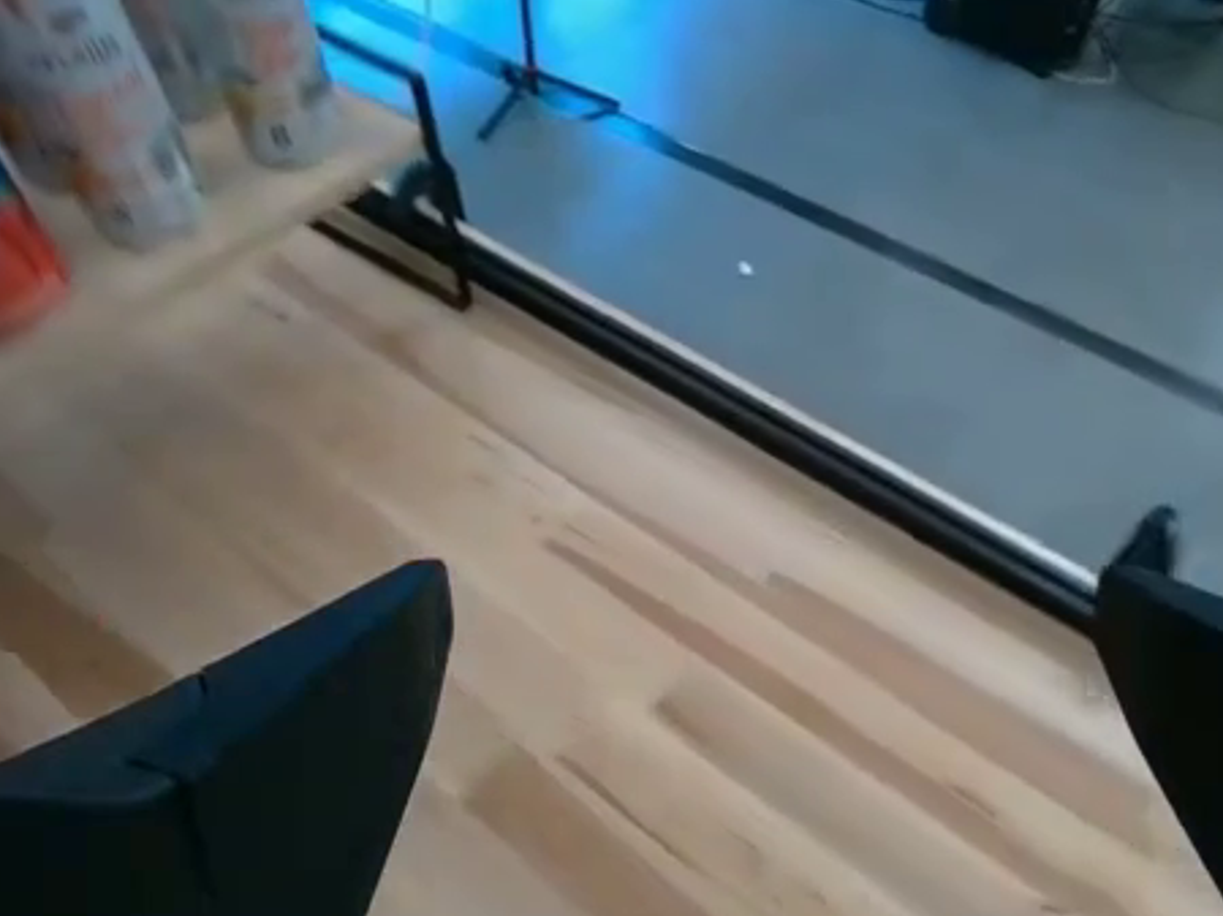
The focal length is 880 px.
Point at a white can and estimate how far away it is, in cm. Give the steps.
Pixel: (101, 115)
Edge pixels: (27, 114), (139, 47)
Apparent size = √((139 - 27)² + (114 - 47)²) = 131 px
Real size ≈ 5.8 cm
Distance = focal length · real size / apparent size = 880 · 5.8 / 131 = 39.0 cm
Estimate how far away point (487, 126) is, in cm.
236.5
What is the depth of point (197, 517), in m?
0.522
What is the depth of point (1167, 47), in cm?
280.8
